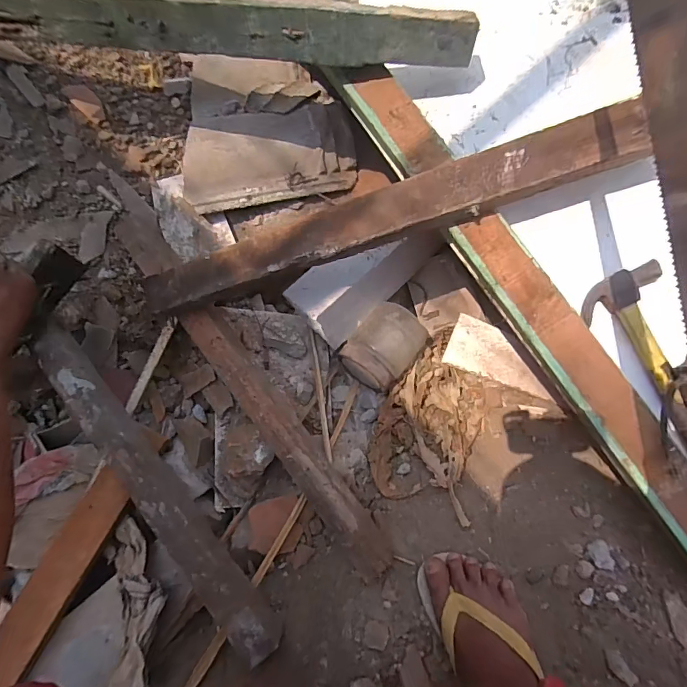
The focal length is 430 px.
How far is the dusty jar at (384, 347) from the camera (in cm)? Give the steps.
Endpoints: (412, 313), (355, 378)
Real size ≈ 13.7 cm
Size in pixels = sqrt((412 - 355)^2 + (378 - 313)^2) = 86 px
Depth = focal length * real size / size in pixels = 430 * 13.7 / 86 = 68.5 cm
